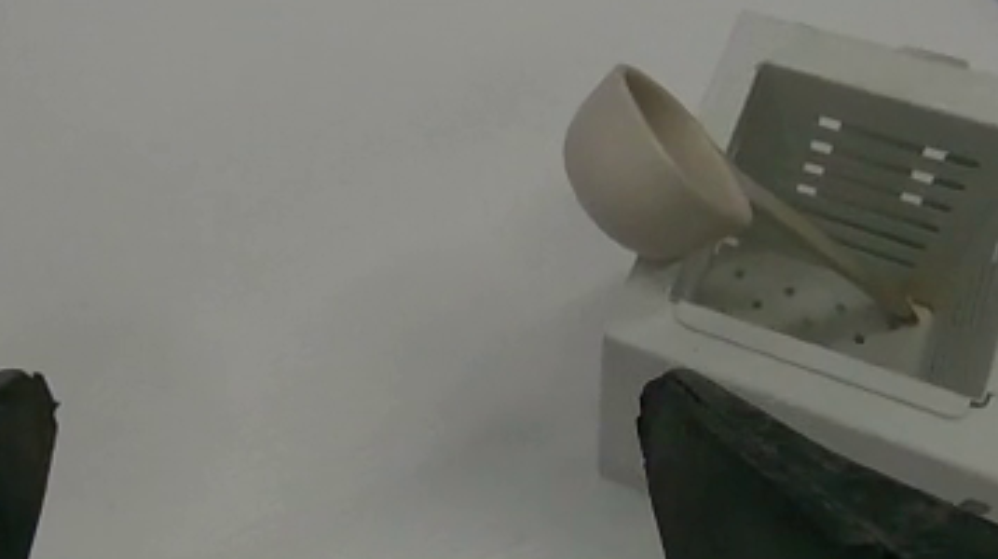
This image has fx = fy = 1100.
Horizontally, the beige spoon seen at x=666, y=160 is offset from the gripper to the right.
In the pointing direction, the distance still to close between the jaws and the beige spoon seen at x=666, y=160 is 3.5 in.
